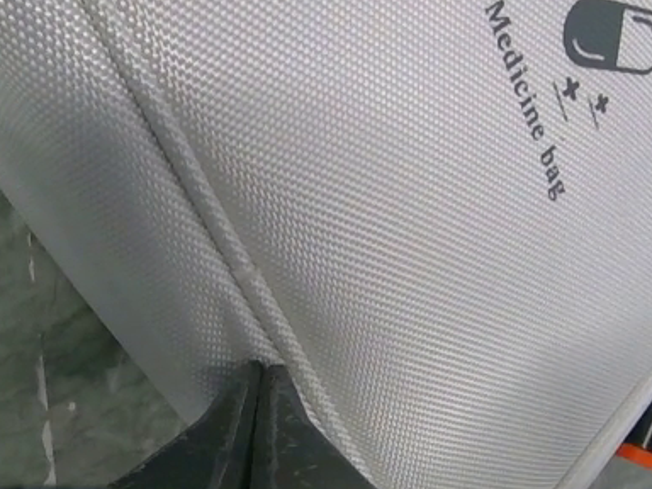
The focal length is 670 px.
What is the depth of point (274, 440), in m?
0.097
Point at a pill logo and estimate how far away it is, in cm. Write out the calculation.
Location: (608, 34)
Edges: (608, 70), (617, 1)
Apparent span = √((617 − 608)² + (70 − 1)²) = 70 px
True span ≈ 1.8 cm
Distance from the camera = focal length × true span / apparent span = 670 × 1.8 / 70 = 17.2 cm
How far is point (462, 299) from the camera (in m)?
0.164
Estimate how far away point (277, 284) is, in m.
0.138
